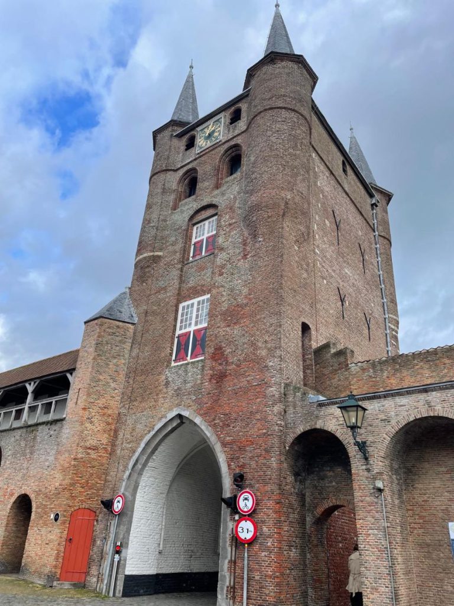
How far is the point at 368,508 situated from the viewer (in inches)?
414

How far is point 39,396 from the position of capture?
74.4 ft

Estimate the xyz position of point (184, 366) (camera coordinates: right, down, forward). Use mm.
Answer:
(-1432, 2103, 16016)

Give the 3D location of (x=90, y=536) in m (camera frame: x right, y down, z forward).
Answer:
(-4.32, 7.40, 15.21)

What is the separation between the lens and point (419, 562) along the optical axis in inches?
426

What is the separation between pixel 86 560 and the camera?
49.0 feet

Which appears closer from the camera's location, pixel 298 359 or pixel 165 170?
pixel 298 359

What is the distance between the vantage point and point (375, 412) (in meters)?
11.2

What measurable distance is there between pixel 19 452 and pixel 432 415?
15067 millimetres

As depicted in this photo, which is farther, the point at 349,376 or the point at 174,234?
the point at 174,234

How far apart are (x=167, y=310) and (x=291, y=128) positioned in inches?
330

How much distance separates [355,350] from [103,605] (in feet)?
40.1

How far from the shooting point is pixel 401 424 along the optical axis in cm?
1072

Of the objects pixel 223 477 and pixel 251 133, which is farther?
pixel 251 133

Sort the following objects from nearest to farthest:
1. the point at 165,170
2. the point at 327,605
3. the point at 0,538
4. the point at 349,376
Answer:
the point at 327,605
the point at 349,376
the point at 0,538
the point at 165,170

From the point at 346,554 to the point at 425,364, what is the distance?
5.86 m

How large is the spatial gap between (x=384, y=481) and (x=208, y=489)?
907 cm

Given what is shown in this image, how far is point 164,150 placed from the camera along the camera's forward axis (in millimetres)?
23578

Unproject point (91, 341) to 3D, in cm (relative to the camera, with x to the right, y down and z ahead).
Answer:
(-510, 144, 1809)

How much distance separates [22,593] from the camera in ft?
42.8

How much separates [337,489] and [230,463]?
287 cm

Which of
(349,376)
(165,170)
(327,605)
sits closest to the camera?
(327,605)

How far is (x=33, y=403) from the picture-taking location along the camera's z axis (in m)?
19.6
